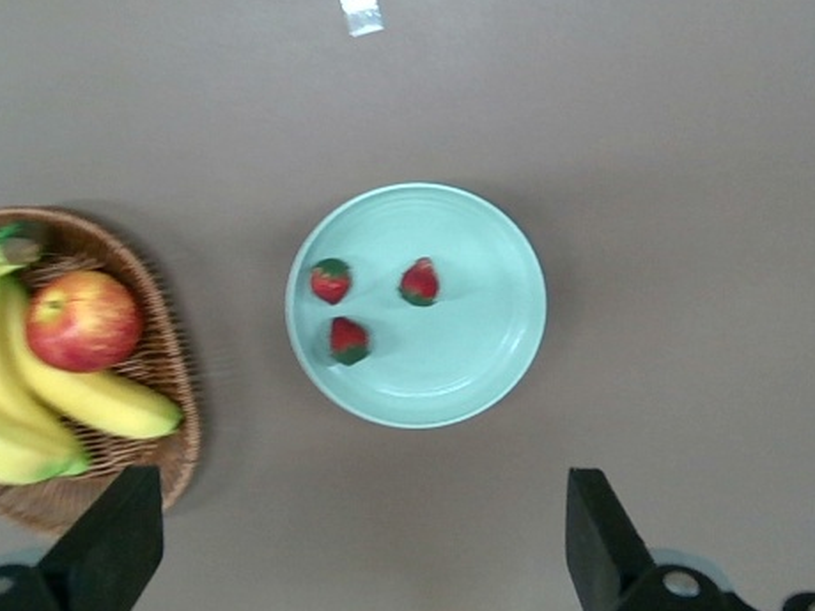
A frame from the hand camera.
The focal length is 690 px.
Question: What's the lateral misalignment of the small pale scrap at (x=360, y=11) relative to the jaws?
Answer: It's 2.7 centimeters left.

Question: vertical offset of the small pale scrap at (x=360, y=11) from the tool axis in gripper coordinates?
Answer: Move 18.8 centimeters up.

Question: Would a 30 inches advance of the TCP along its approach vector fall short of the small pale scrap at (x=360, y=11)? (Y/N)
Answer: N

